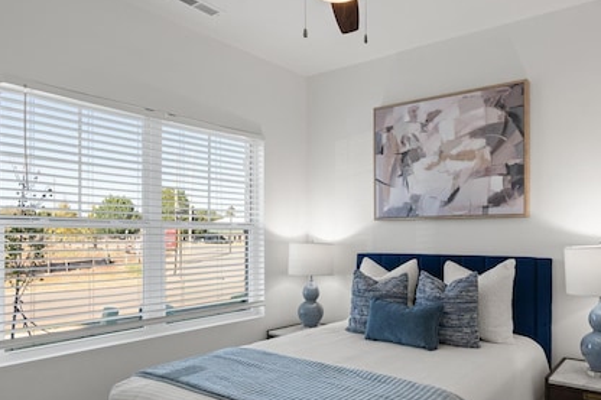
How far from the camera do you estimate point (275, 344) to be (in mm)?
2826

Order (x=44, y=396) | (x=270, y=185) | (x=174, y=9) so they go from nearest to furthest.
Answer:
(x=44, y=396) → (x=174, y=9) → (x=270, y=185)

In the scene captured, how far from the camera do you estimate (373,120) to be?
393cm

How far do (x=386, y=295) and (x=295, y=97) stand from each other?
2.17 m

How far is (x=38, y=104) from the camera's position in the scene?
2840 millimetres

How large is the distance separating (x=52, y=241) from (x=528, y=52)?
10.9 feet

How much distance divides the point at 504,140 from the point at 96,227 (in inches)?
111

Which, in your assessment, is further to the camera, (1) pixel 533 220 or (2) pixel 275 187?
(2) pixel 275 187

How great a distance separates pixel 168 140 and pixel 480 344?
101 inches

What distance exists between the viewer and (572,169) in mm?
2875

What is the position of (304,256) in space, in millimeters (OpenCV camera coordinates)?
(40, 474, 3792)

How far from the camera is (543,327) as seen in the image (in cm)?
281

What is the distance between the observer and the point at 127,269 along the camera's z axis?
3178mm

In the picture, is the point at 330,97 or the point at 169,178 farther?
the point at 330,97

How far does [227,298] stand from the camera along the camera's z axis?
376 cm

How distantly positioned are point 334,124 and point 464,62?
4.22 ft

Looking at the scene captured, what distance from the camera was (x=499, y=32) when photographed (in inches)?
129

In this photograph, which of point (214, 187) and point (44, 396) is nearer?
point (44, 396)

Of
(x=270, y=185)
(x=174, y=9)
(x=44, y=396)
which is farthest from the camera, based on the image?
(x=270, y=185)

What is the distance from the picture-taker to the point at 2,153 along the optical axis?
2.69 m

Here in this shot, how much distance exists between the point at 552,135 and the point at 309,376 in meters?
2.27

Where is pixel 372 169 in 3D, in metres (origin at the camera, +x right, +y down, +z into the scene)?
(0.63, -0.26, 3.94)

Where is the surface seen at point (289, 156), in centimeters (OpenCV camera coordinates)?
(-9, -39, 430)
